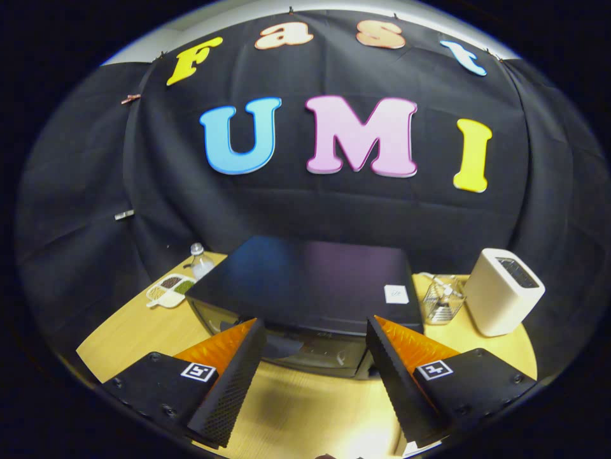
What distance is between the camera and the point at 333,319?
8.25 inches

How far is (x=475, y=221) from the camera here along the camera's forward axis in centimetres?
58.9

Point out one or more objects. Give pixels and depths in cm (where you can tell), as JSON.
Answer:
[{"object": "seed dish", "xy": [170, 288], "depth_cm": 50.4}, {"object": "black toaster oven", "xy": [309, 284], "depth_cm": 27.4}, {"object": "wooden table", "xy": [309, 408]}]

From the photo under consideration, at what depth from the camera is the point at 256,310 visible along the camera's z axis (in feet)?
0.743

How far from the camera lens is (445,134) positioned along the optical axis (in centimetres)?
50.6

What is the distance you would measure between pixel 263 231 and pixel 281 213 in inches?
4.24

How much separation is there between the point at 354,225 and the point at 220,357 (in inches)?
25.40

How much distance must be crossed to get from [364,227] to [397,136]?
367 millimetres

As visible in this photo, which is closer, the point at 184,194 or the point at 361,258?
the point at 361,258

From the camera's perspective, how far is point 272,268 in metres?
0.314

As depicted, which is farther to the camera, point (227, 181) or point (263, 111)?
point (227, 181)

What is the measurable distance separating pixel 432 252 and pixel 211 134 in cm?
95.1

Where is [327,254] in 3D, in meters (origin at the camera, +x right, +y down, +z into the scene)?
(0.037, 0.048, 0.351)

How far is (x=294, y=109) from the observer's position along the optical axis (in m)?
0.573

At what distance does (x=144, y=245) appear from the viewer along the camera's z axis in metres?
0.770

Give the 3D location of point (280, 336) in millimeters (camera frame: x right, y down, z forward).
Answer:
(-30, 143, 215)

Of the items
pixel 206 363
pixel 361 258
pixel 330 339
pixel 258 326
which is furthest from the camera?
pixel 361 258

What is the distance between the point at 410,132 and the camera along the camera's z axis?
0.533 m
